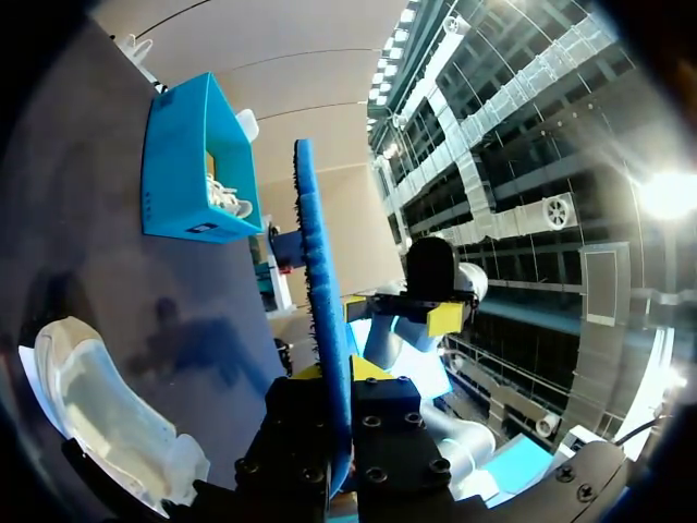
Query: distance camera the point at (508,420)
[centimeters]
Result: Around 408.4 cm
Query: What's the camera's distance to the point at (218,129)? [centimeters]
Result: Around 46.6 cm
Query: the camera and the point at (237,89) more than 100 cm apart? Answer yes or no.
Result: Yes
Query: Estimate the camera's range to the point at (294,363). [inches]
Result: Around 78.7 in
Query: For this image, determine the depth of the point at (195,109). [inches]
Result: Around 10.2 in
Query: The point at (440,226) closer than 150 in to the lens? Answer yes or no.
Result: No
